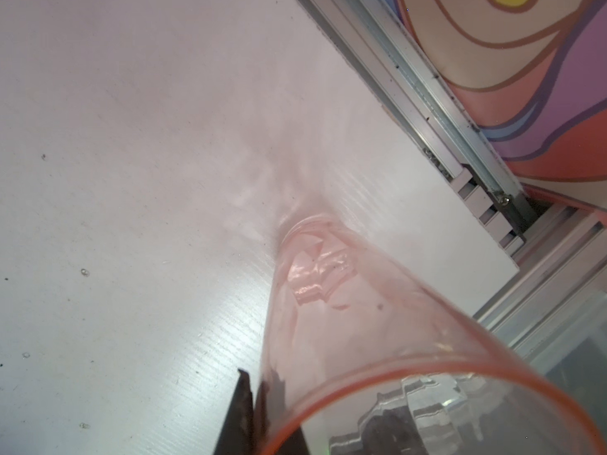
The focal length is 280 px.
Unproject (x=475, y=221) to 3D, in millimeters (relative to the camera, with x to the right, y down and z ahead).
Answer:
(124, -4, 226)

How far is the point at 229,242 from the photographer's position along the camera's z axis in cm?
18.7

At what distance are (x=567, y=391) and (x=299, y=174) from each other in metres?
0.311

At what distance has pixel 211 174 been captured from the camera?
6.84 inches

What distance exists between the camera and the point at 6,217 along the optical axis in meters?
0.150

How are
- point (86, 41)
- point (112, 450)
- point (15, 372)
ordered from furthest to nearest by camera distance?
1. point (112, 450)
2. point (15, 372)
3. point (86, 41)

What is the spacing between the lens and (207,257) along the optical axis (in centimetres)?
18.6

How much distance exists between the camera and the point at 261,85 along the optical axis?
168mm

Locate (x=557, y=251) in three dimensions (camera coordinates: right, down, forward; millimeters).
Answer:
(197, 18, 253)

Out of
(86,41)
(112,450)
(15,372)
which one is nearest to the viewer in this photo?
(86,41)

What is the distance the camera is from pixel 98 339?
7.16 inches

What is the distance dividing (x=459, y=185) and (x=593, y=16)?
0.362ft

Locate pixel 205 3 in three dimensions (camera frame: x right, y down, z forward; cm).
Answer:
(-5.6, -11.9, 15.1)

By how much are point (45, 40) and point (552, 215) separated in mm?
386

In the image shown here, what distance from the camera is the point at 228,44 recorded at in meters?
0.159

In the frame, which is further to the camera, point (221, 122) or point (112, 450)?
point (112, 450)

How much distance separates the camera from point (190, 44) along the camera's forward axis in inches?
6.06

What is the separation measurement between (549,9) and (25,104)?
0.277m

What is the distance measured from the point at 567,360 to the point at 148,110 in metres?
0.386

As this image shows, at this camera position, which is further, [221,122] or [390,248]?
[390,248]

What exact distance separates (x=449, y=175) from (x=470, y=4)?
4.09 inches

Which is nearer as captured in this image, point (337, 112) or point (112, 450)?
point (337, 112)

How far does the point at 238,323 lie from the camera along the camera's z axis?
8.01 inches
